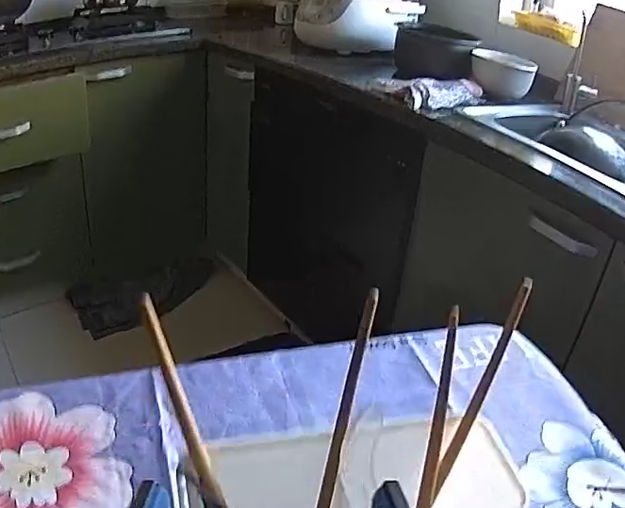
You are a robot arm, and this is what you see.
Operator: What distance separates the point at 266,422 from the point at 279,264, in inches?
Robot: Roughly 45.5 in.
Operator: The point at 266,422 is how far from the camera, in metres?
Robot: Roughly 0.454 m.
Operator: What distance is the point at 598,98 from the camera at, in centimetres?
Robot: Roughly 117.3 cm.
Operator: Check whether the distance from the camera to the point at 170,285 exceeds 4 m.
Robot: No.
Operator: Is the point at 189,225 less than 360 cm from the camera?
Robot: Yes.
